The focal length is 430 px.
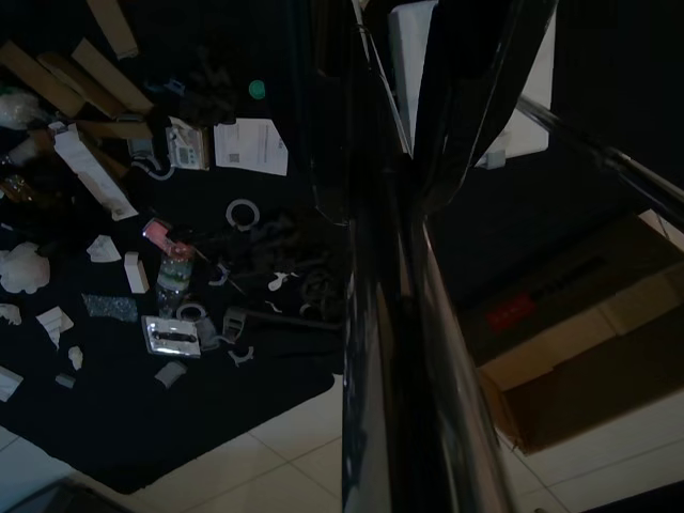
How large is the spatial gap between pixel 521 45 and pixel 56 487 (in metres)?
1.65

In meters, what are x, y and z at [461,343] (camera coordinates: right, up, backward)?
(0.019, -0.014, -0.070)

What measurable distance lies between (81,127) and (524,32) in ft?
2.77

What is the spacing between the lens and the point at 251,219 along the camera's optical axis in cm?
82.4

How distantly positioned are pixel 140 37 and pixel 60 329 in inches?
25.64

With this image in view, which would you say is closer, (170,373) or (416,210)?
(416,210)

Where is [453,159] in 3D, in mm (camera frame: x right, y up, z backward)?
(21, 18, -81)

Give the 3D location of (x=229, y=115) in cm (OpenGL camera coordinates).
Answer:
(-18.1, 22.6, -70.4)

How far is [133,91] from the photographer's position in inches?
28.27

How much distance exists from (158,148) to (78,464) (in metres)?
1.00

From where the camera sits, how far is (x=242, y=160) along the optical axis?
774mm

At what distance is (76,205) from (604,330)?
1073 millimetres

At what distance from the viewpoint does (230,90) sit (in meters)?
0.70

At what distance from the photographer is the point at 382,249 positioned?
0.07m

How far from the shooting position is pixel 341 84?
6.7 centimetres

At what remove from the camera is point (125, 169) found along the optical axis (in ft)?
2.58

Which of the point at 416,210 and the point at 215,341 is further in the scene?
the point at 215,341

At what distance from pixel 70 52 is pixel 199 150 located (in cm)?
24.3

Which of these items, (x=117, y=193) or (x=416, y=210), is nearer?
(x=416, y=210)

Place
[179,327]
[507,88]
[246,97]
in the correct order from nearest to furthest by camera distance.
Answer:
[507,88] → [246,97] → [179,327]

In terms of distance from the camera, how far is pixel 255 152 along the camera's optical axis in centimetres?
76.5

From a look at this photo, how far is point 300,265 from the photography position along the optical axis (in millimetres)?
834

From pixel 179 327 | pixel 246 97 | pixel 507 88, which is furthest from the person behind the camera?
pixel 179 327
